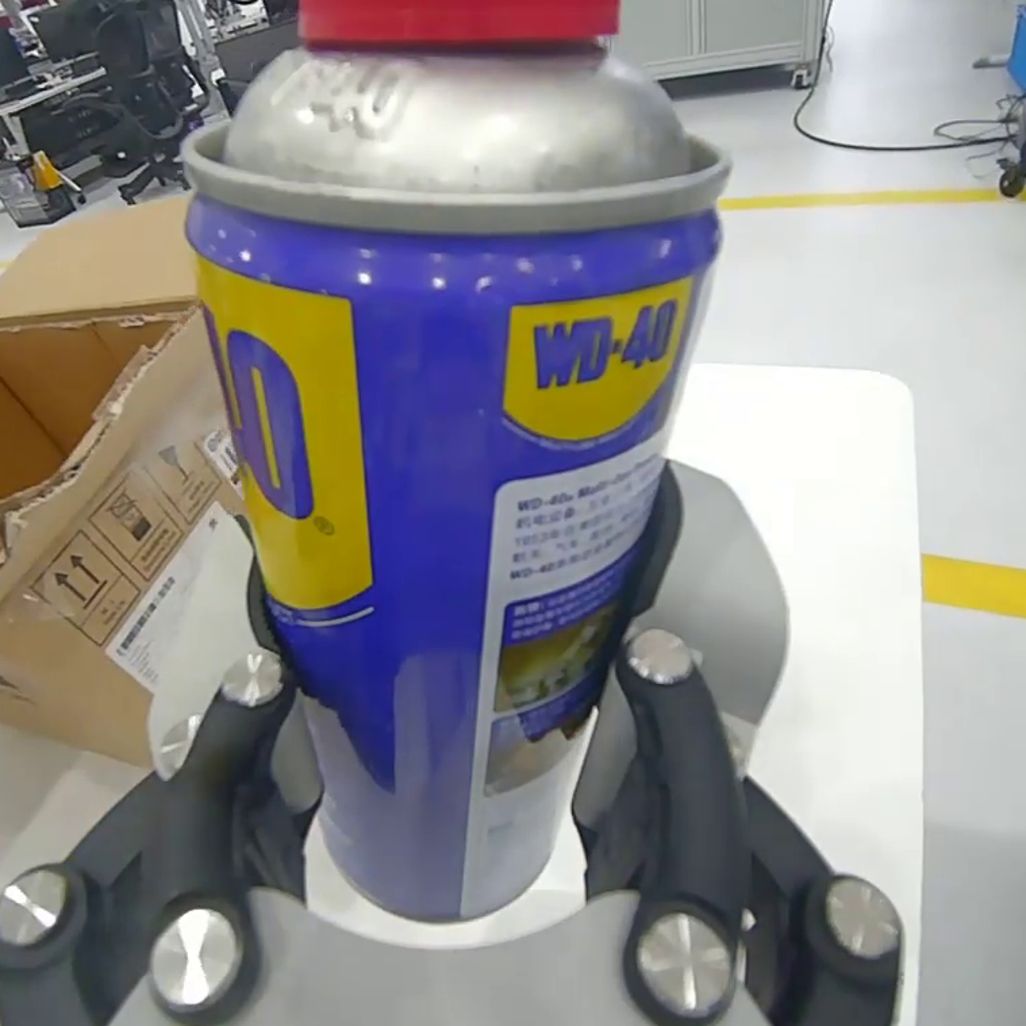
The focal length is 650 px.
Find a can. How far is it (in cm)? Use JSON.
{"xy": [449, 438], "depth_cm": 6.8}
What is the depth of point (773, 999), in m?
0.065
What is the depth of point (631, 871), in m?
0.074
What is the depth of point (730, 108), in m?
3.226
